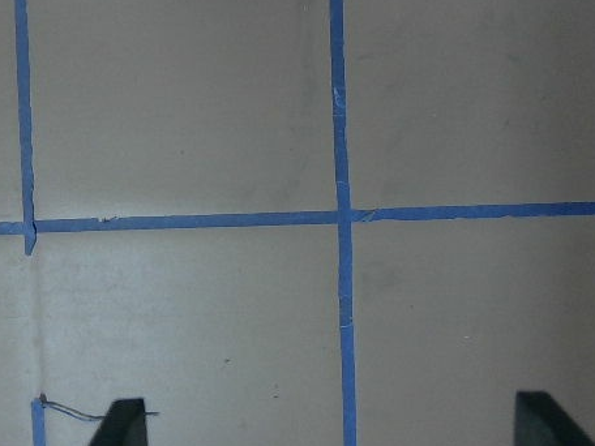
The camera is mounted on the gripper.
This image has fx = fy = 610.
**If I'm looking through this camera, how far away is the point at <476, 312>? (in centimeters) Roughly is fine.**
The depth is 47 centimeters.

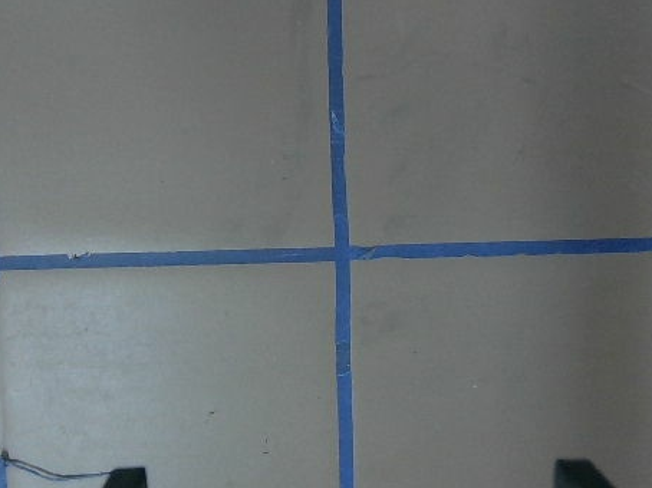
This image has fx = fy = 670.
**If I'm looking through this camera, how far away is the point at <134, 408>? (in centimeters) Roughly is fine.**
The depth is 47 centimeters.

